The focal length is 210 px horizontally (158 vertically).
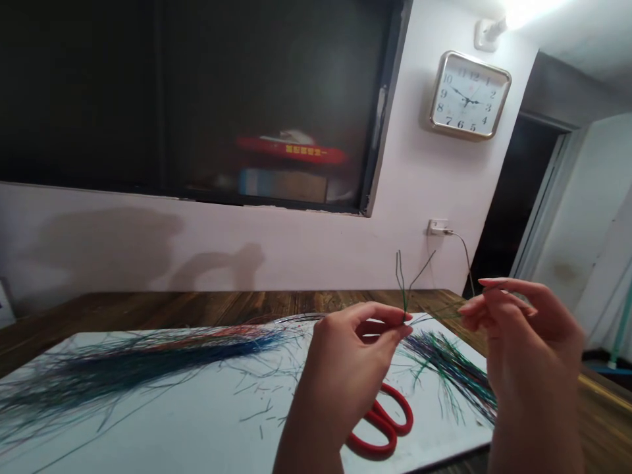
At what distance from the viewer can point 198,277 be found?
2.468 ft

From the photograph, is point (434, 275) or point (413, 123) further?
point (434, 275)

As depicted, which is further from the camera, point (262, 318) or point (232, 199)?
point (232, 199)

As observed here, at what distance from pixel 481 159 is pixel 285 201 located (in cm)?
76.0

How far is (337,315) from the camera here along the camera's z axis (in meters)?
0.156

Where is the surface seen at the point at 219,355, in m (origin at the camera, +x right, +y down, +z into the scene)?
(-0.171, 0.290, 0.426)

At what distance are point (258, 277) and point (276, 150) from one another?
1.809ft

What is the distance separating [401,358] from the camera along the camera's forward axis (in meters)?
0.399

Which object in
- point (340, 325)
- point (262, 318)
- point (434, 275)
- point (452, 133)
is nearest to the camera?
point (340, 325)

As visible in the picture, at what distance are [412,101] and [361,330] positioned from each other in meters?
0.869

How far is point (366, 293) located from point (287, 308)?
0.291 m

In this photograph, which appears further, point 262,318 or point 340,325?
point 262,318

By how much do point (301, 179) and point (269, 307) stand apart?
54.4 cm

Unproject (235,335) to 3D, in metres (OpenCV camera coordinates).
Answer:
(-0.160, 0.272, 0.474)

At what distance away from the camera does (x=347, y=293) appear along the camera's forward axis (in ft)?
2.475

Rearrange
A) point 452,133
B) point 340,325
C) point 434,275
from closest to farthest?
point 340,325 < point 452,133 < point 434,275

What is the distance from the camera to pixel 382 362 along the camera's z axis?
0.442ft

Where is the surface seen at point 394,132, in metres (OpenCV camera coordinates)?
(0.259, -0.456, 0.654)

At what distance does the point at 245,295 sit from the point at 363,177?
0.663 m

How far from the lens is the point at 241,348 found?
17.37 inches

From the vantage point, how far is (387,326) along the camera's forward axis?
180 mm

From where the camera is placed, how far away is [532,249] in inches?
47.08

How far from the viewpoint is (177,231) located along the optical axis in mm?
713
